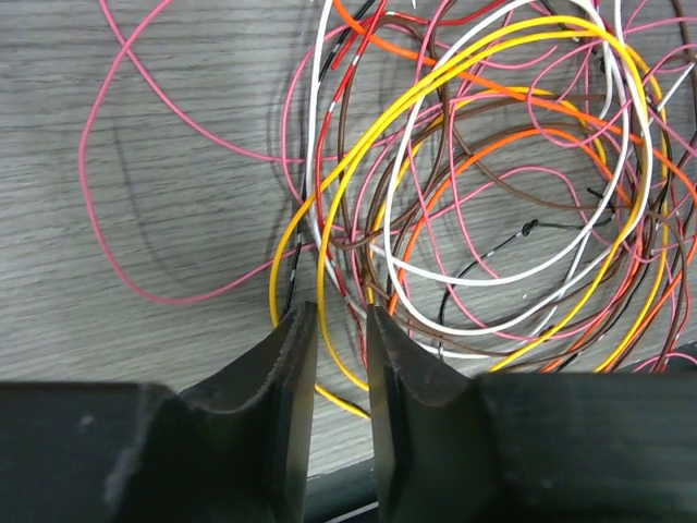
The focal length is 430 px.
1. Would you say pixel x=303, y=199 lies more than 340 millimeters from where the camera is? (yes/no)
no
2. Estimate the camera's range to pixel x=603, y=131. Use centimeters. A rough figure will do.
around 15 centimeters
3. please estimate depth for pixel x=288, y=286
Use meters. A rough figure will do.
around 0.15 meters
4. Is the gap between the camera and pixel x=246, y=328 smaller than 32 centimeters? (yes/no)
yes
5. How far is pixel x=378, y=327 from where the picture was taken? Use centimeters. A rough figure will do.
around 11 centimeters
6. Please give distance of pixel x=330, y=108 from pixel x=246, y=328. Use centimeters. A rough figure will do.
around 8 centimeters
